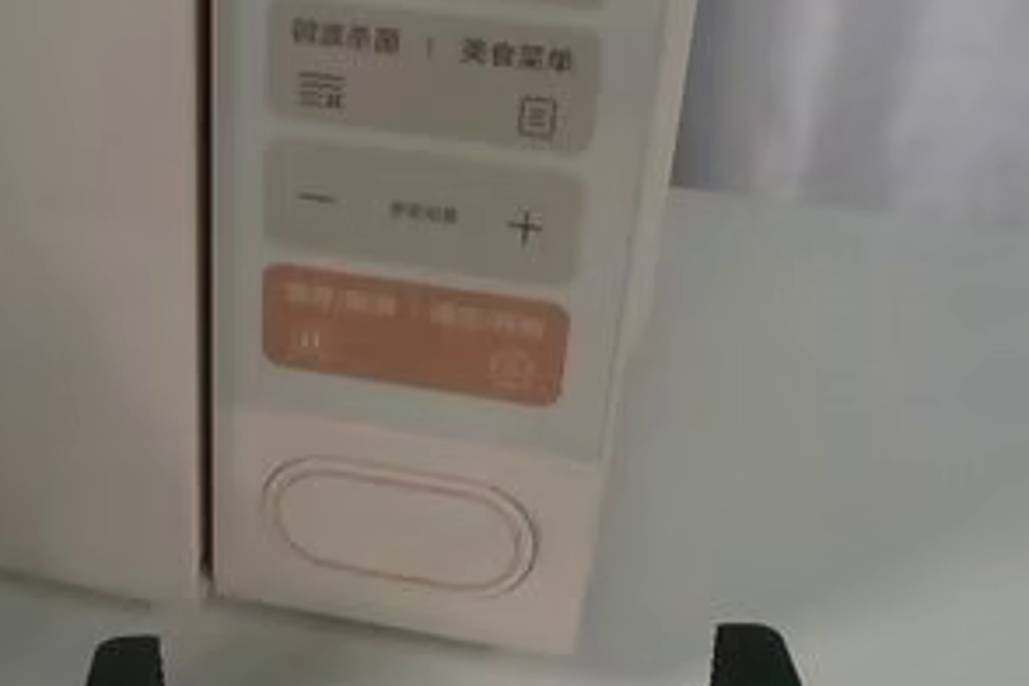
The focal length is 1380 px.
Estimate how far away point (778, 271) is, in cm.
48.0
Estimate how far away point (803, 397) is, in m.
0.411
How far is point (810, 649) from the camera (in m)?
0.318
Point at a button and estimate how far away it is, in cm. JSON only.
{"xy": [386, 523], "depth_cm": 28.4}
